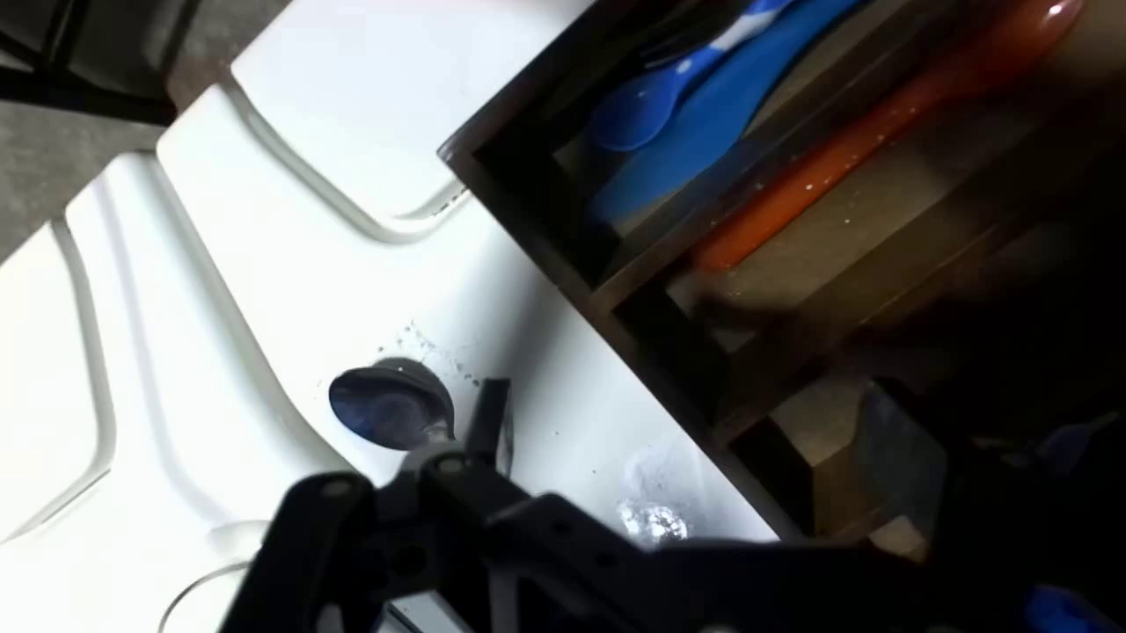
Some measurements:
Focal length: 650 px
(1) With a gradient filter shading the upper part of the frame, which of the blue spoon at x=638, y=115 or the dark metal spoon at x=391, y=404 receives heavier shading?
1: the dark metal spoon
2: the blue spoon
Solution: 2
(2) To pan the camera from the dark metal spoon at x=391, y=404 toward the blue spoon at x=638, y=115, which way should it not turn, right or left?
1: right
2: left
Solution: 2
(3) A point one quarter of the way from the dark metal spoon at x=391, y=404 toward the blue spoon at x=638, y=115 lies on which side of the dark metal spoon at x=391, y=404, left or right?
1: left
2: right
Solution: 2
